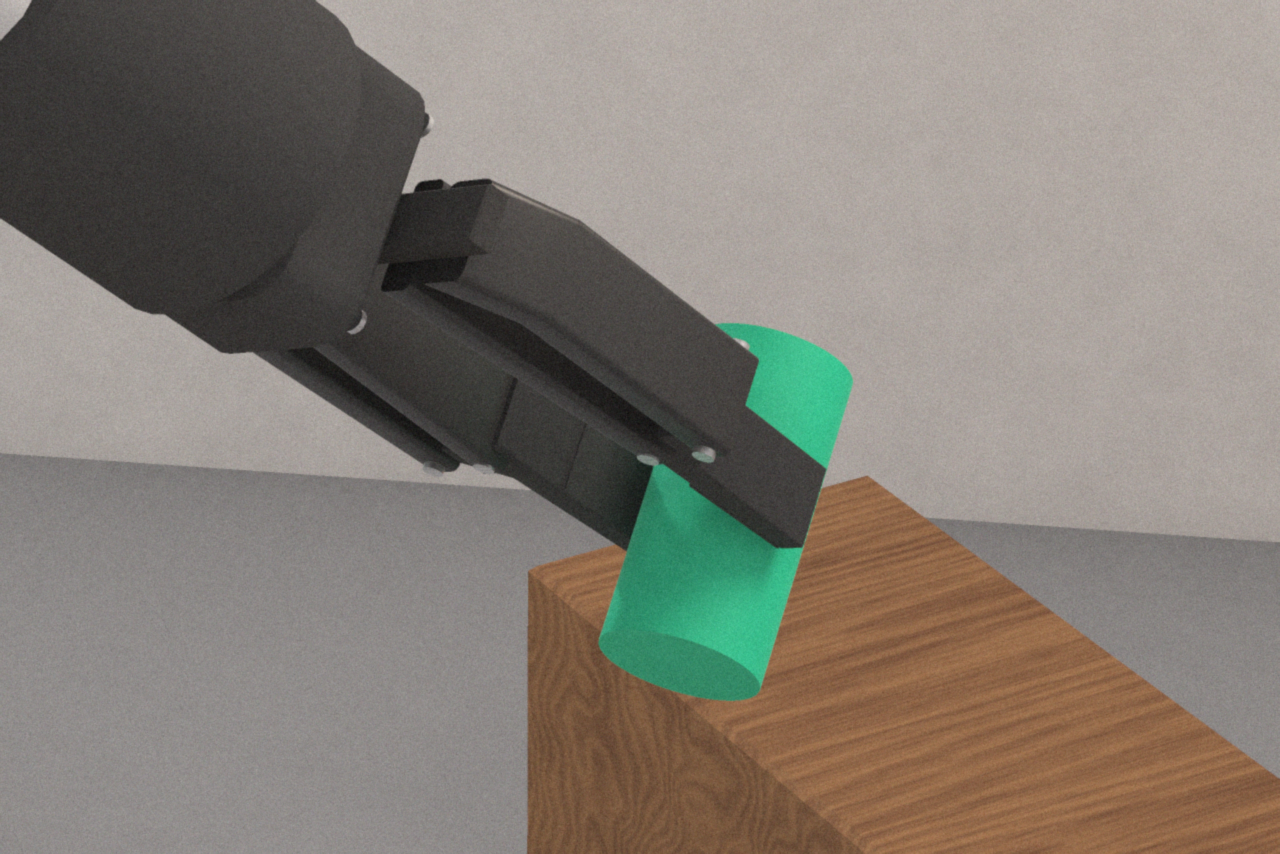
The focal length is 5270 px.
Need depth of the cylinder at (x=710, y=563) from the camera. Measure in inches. I'd estimate 42.3 in.
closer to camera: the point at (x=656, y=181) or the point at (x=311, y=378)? The point at (x=311, y=378) is closer.
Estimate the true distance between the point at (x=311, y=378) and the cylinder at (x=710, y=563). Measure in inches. I get 3.5 in.
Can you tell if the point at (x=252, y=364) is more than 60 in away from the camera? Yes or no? yes
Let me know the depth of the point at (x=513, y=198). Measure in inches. Roughly 39.5 in from the viewpoint.
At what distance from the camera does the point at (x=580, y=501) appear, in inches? The depth is 43.0 in.
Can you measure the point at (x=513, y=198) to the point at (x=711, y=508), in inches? Around 4.1 in, point to point.
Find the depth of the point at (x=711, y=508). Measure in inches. Depth: 42.5 in.
